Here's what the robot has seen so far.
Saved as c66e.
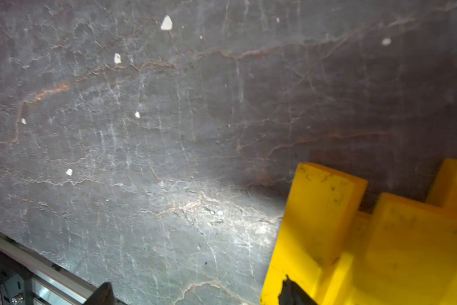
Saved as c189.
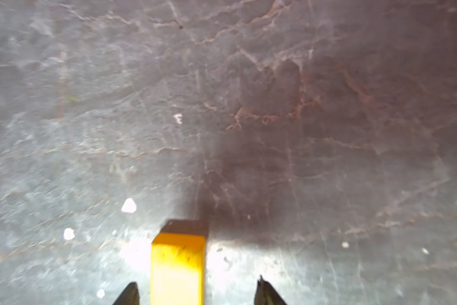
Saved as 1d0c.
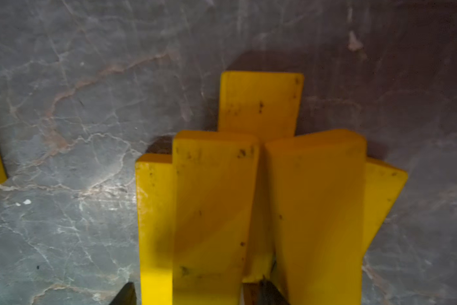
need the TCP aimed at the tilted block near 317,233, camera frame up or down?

Up.

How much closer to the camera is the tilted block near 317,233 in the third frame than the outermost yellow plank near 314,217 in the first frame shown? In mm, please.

29 mm.

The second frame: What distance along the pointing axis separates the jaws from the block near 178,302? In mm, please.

~18 mm.

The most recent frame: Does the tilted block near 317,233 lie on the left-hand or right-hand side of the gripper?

Right.

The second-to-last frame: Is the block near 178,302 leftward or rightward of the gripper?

Left.

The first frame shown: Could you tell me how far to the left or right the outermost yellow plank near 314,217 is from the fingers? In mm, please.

Right: 59 mm.

